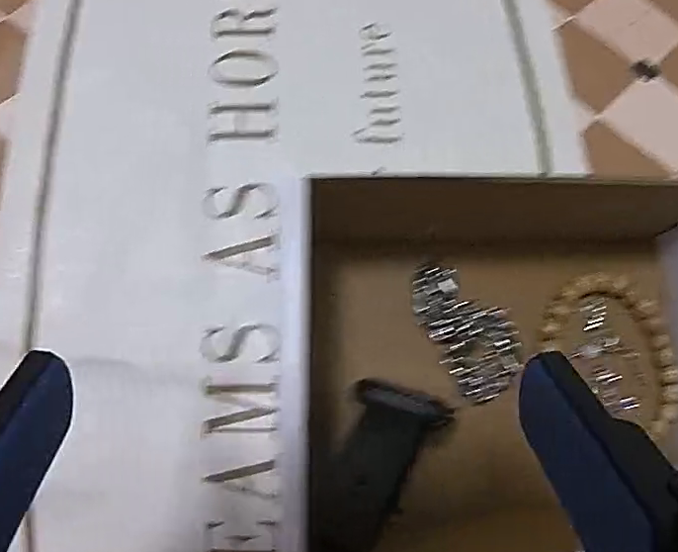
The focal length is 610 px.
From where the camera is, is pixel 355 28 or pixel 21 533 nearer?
pixel 21 533

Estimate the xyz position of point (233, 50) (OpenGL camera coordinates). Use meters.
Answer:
(-0.049, 0.105, -0.267)

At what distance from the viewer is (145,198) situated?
0.813 feet

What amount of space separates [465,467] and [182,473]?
0.111m

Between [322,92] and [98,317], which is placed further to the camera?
[322,92]

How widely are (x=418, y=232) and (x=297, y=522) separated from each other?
123mm

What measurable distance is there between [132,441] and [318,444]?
0.239ft

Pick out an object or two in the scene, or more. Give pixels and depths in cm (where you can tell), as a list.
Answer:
- gold bead bracelet (615, 356)
- silver chain bracelet (466, 341)
- open cardboard box (496, 208): 21.4 cm
- black watch strap (378, 465): 18.0 cm

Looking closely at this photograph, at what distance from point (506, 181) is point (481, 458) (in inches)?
4.50

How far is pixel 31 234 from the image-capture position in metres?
0.239

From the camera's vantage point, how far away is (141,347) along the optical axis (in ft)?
0.768

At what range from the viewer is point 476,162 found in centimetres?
26.6

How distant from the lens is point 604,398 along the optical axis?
24.5 centimetres

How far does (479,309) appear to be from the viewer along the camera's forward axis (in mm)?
248

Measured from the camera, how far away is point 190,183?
25.1cm

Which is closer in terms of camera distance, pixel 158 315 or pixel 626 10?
pixel 158 315

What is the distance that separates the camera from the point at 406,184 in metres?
0.191

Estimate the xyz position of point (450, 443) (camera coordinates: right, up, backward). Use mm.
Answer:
(45, -68, -236)
